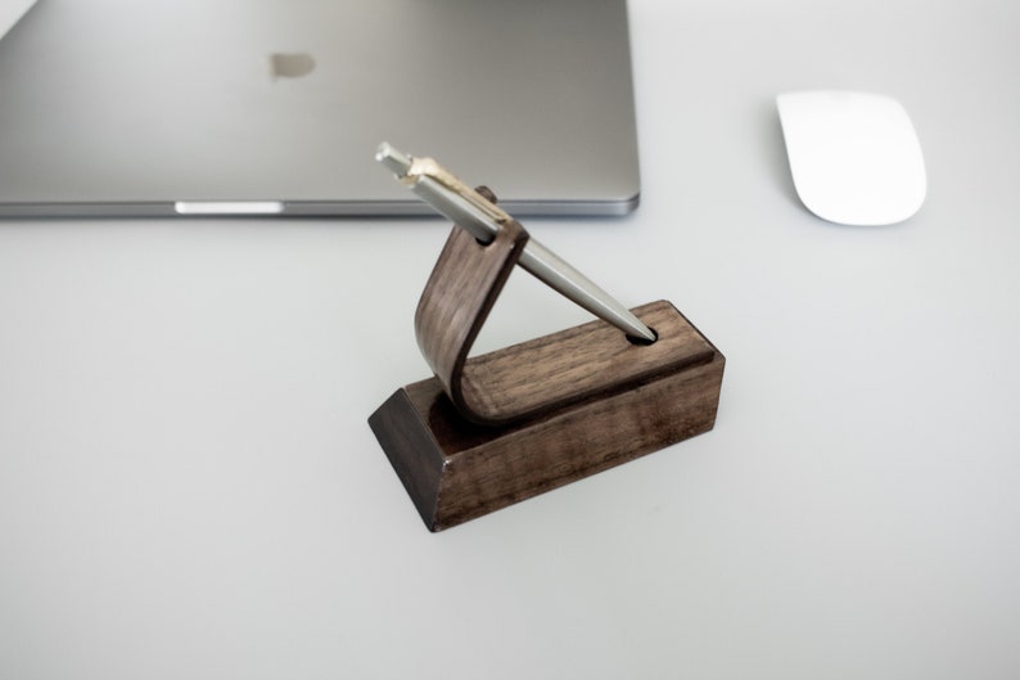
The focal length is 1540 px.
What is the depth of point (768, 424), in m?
0.616
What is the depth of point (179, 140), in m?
0.702
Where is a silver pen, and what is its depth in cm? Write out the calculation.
Pixel: (488, 225)
Endpoints: (380, 145), (653, 341)
Apparent span = sqrt((653 - 380)^2 + (341 - 145)^2) = 336 px
Actual span: about 11.5 cm
Depth = focal length * actual span / apparent span = 1540 * 11.5 / 336 = 52.7 cm
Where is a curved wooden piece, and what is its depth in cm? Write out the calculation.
Pixel: (464, 305)
Endpoints: (443, 390), (505, 225)
Apparent span = sqrt((505 - 443)^2 + (390 - 225)^2) = 176 px
Actual span: about 6.2 cm
Depth = focal length * actual span / apparent span = 1540 * 6.2 / 176 = 54.2 cm
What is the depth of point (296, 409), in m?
0.620
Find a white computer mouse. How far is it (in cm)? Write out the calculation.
Pixel: (853, 156)
Endpoints: (781, 94), (916, 211)
Apparent span = sqrt((916 - 781)^2 + (211 - 94)^2) = 179 px
Actual span: about 8.2 cm
Depth = focal length * actual span / apparent span = 1540 * 8.2 / 179 = 70.5 cm
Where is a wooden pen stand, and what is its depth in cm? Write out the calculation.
Pixel: (533, 395)
Endpoints: (369, 418), (723, 366)
Apparent span = sqrt((723 - 369)^2 + (418 - 366)^2) = 358 px
Actual span: about 13.4 cm
Depth = focal length * actual span / apparent span = 1540 * 13.4 / 358 = 57.6 cm
